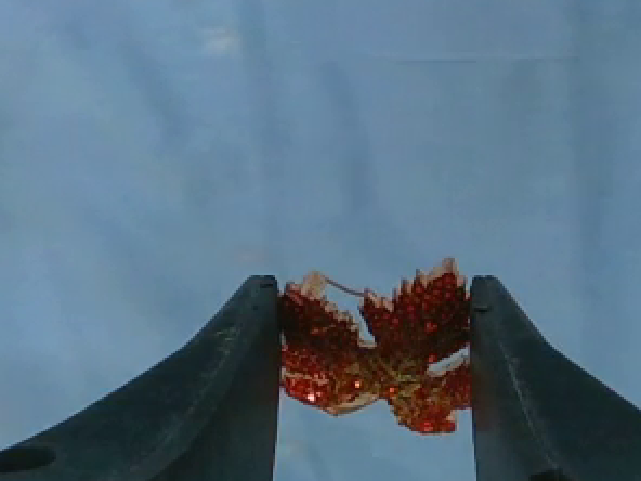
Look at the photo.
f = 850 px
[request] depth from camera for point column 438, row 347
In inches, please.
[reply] 6.1 in
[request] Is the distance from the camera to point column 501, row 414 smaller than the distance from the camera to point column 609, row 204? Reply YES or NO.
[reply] YES
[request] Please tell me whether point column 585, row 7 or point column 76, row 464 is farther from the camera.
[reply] Point column 585, row 7
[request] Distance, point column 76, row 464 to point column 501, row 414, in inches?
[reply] 1.7 in
